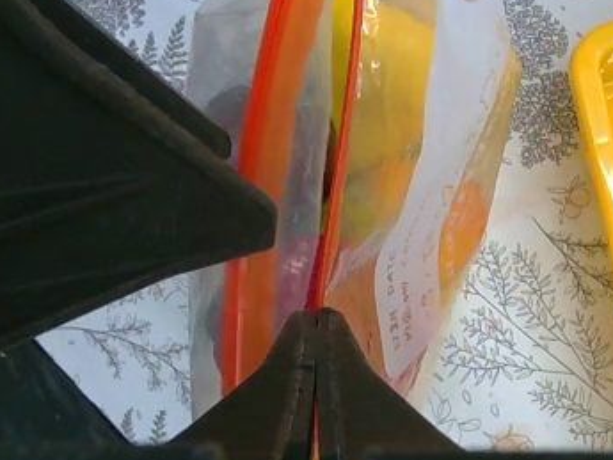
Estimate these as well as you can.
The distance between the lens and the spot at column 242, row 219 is 16 cm.
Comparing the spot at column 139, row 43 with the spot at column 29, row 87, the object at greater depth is the spot at column 139, row 43.
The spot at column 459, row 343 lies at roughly 36 cm from the camera.
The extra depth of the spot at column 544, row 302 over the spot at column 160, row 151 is 22 cm.
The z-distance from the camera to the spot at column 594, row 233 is 35 cm.
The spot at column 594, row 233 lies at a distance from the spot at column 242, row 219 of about 25 cm.
